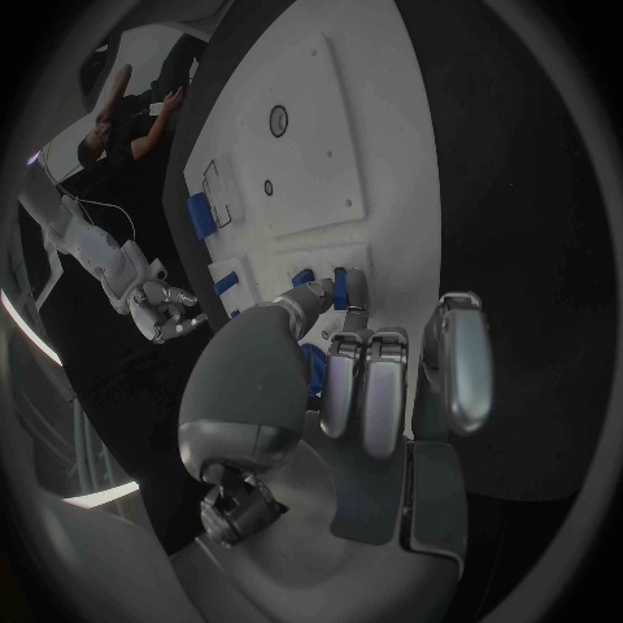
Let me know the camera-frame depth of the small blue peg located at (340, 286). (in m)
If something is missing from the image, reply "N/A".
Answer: 0.133
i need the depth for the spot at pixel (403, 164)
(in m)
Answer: 0.087
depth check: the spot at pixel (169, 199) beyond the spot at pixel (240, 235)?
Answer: yes
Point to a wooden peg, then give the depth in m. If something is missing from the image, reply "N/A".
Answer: N/A
